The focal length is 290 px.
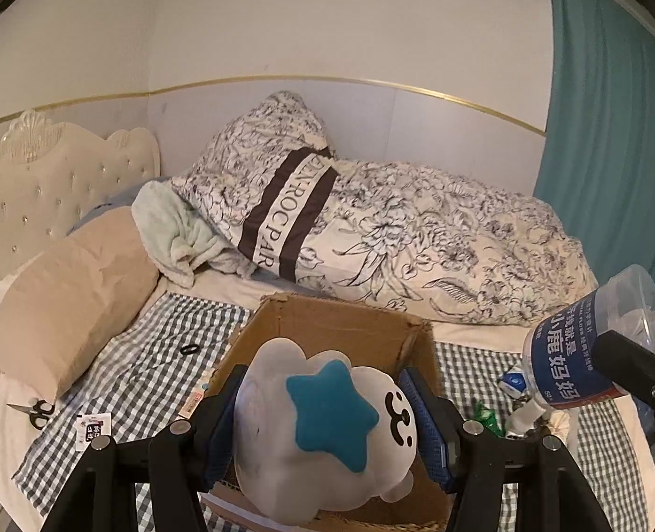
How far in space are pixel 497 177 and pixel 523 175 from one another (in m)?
0.142

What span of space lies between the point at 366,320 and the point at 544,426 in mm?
389

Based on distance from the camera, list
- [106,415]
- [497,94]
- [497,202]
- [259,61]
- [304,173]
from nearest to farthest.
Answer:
[106,415] < [304,173] < [497,202] < [497,94] < [259,61]

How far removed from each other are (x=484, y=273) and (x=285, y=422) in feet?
2.127

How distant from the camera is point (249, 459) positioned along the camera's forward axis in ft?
0.205

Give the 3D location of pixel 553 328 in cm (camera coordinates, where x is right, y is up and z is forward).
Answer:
(12.3, -3.0, 11.9)

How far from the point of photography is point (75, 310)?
368mm

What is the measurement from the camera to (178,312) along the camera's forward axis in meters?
0.539

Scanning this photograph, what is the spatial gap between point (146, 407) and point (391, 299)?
0.492m

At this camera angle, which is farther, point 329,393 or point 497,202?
point 497,202

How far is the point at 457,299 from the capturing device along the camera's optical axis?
574 millimetres

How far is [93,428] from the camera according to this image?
260mm

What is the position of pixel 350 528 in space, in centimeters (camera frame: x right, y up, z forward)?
(1.7, -18.2, 14.0)

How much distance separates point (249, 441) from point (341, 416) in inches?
1.06

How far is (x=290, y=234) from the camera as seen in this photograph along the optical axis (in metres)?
0.571

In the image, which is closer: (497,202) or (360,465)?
(360,465)

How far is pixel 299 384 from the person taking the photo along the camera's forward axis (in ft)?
0.211

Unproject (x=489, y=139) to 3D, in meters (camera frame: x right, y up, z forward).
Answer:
(0.709, 0.578, 1.049)

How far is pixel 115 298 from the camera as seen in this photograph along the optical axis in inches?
17.86

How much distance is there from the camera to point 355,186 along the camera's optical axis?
678mm

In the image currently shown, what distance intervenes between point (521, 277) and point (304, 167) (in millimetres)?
582

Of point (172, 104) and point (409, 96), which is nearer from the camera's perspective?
point (409, 96)

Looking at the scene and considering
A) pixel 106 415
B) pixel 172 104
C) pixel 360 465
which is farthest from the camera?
pixel 172 104
